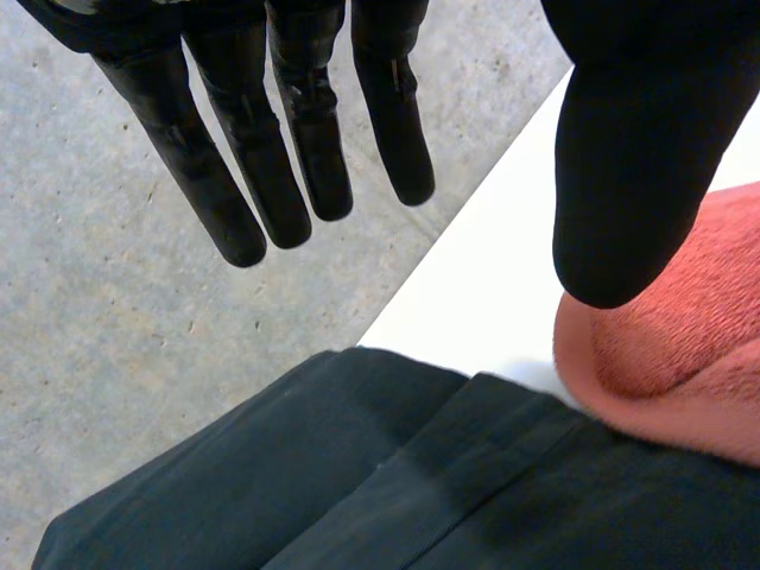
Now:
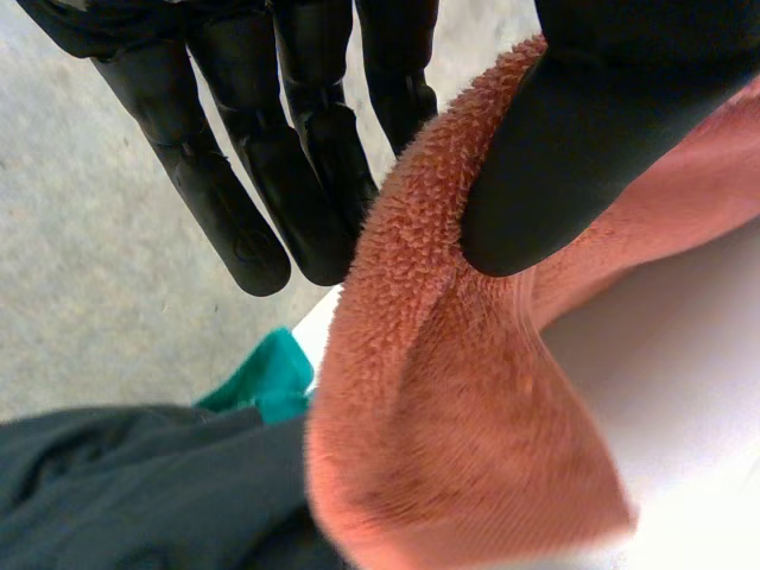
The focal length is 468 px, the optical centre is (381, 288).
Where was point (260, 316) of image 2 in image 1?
[312, 329]
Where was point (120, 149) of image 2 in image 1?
[119, 137]
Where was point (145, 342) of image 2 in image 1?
[173, 374]
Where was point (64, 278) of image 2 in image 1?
[67, 301]
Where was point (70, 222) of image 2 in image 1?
[68, 232]
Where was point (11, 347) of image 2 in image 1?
[11, 392]
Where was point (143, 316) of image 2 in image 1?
[166, 341]
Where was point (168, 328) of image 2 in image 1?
[199, 354]
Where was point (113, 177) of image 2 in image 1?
[114, 171]
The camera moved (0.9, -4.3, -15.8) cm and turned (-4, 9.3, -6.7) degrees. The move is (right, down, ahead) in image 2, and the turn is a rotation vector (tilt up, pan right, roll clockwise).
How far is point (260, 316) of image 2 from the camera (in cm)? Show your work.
Match in image 1: (312, 329)
Lens distortion: small
With the camera's turn undone = (312, 329) rotated by (4, -9.3, 6.7) degrees = (230, 284)
Shift in y = 284 - 316 = -32 px
Pixels from centre = 284 - 288 = -4 px
Depth = (focal length × move down - pixels from centre × move ahead) / shift = (468 × (-4.3) - (-4) × (-15.8)) / (-32) = (-2012.4 - 63.2) / (-32) = -2075.6 / (-32) = 64.9 cm
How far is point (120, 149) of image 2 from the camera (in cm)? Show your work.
Match in image 1: (119, 137)
Lens distortion: small
With the camera's turn undone = (119, 137) rotated by (4, -9.3, 6.7) degrees = (24, 41)
Shift in y = 41 - 149 = -108 px
Pixels from centre = 41 - 288 = -247 px
Depth = (focal length × move down - pixels from centre × move ahead) / shift = (468 × (-4.3) - (-247) × (-15.8)) / (-108) = (-2012.4 - 3902.6) / (-108) = -5915 / (-108) = 54.8 cm
